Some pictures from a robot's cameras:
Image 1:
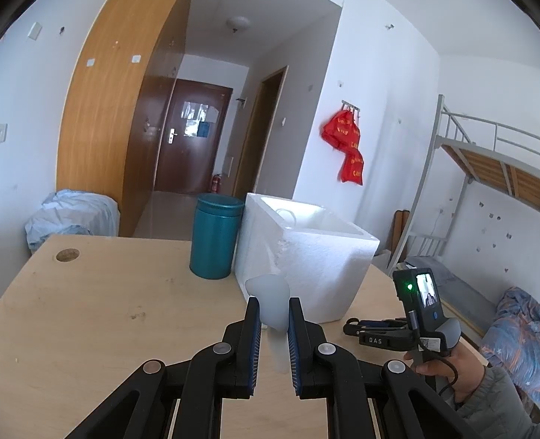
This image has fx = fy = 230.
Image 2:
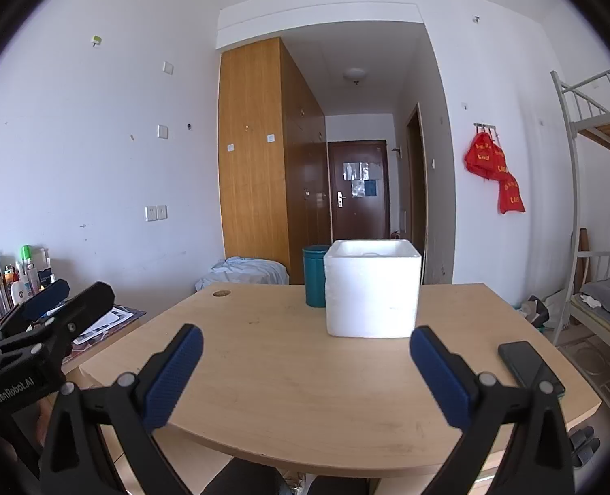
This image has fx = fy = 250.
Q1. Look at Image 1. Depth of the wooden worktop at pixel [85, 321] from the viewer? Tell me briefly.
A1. I'd estimate 0.21 metres.

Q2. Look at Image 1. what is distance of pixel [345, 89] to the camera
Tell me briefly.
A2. Maybe 1.57 metres.

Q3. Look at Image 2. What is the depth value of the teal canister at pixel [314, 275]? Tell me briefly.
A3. Roughly 0.59 metres from the viewpoint.

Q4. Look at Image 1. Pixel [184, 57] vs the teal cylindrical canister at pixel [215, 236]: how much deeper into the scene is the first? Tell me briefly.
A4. Pixel [184, 57] sits 2.59 metres further back.

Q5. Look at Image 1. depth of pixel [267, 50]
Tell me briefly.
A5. 2.61 metres, roughly.

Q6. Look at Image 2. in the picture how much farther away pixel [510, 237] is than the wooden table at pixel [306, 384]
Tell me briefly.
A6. My estimate is 1.07 metres.

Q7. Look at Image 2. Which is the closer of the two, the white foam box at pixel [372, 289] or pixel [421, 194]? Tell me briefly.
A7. That's the white foam box at pixel [372, 289].

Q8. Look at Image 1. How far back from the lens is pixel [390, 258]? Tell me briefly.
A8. About 2.16 metres.

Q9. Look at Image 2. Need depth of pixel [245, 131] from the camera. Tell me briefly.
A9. Maybe 1.81 metres.

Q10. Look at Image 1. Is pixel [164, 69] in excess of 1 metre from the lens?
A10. yes

